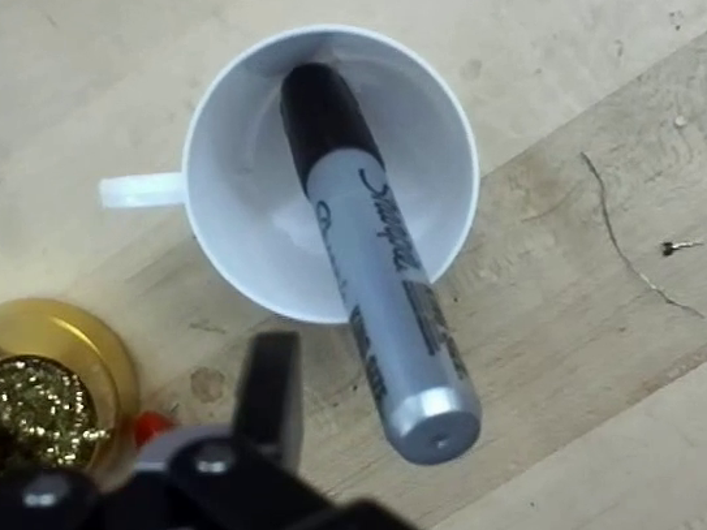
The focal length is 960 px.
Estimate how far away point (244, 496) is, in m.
0.108
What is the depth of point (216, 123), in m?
0.242
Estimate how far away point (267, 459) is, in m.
0.117
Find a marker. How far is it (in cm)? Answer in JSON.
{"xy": [402, 336], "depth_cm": 20.1}
